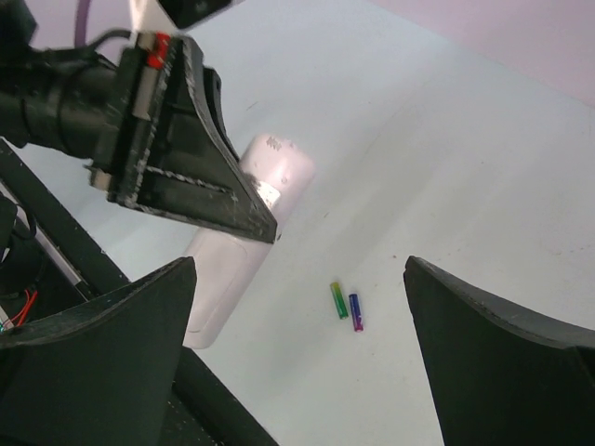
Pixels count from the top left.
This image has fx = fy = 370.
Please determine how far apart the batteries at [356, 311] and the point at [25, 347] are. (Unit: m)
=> approx 0.38 m
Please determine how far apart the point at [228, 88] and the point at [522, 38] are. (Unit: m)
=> approx 0.50 m
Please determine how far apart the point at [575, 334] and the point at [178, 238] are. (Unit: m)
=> approx 0.45 m
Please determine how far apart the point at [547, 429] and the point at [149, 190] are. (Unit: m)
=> approx 0.20 m
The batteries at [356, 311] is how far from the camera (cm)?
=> About 42 cm.
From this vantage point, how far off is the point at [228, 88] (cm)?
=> About 62 cm.
